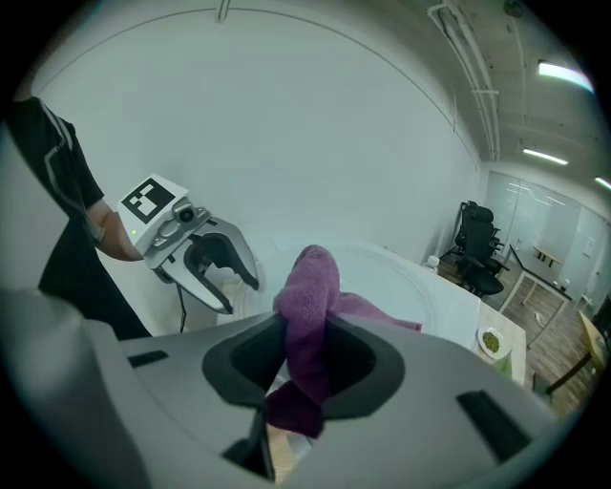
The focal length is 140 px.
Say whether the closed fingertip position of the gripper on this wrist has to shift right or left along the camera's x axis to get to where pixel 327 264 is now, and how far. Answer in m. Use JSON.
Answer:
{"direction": "right", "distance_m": 0.024}

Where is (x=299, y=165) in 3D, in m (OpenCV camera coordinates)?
(-0.027, -0.364, 0.638)

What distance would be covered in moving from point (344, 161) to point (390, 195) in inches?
19.99

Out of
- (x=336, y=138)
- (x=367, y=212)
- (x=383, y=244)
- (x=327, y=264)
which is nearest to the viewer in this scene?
(x=327, y=264)

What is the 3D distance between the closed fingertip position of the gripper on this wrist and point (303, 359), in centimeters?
3.7

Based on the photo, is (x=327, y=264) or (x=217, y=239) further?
(x=217, y=239)

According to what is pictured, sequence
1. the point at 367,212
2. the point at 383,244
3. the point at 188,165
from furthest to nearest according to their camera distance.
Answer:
the point at 383,244
the point at 367,212
the point at 188,165

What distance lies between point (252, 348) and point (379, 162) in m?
1.081

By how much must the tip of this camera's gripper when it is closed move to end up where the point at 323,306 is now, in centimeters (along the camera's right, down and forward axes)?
(1.9, -1.2, -1.9)

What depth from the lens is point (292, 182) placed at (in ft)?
2.152

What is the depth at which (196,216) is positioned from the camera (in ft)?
0.515

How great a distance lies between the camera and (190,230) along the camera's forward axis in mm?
156

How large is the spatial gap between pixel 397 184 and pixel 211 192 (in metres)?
1.215

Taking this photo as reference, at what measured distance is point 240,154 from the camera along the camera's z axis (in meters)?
0.518

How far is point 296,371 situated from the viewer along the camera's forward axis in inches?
3.31

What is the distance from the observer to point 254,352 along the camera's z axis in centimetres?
6.5

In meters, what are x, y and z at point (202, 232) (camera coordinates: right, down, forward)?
(-0.132, -0.012, 0.164)

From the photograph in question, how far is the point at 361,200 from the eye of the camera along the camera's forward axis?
0.863m

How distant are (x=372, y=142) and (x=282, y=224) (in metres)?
0.754

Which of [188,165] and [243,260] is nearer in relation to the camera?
[243,260]

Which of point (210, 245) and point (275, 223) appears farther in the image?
point (275, 223)

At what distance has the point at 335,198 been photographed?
78.1 cm

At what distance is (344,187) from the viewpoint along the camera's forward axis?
0.780 m

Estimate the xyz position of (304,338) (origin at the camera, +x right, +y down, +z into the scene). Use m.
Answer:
(-0.001, 0.062, 0.082)

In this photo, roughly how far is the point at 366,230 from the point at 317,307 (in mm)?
999

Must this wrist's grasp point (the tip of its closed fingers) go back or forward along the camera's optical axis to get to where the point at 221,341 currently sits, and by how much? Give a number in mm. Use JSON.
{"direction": "back", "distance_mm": 50}

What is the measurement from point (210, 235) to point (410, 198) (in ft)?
4.820
